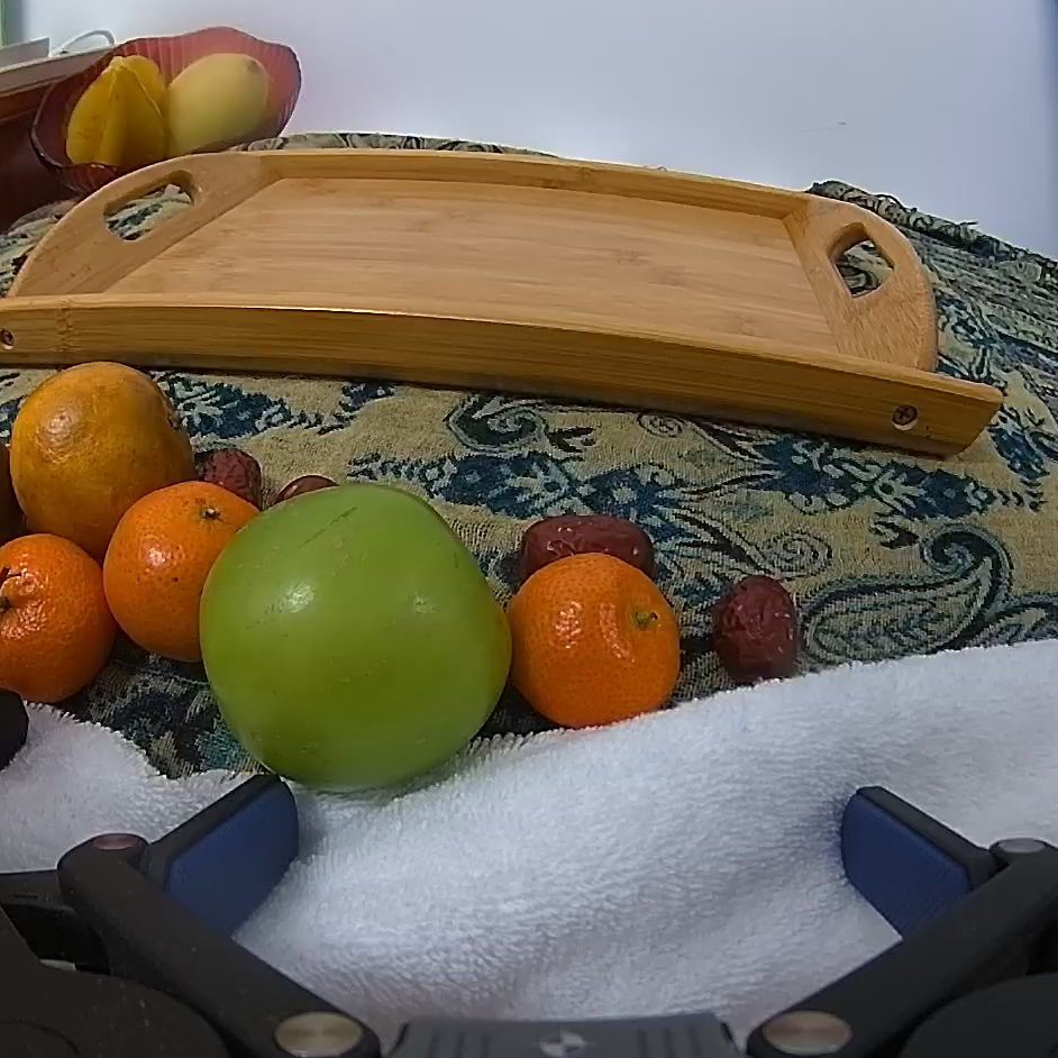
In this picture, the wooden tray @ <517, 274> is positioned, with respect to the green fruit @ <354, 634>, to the right.
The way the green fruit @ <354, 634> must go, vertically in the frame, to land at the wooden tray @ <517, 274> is up.
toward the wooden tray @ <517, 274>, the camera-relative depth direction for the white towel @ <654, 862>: farther
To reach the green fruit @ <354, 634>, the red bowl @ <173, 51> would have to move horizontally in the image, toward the right.
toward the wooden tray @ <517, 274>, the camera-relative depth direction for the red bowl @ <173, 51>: closer
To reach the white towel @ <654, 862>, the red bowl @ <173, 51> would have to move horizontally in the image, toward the right.
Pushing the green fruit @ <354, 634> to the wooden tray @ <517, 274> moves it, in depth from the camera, farther
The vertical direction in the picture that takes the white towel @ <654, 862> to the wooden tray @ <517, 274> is up.
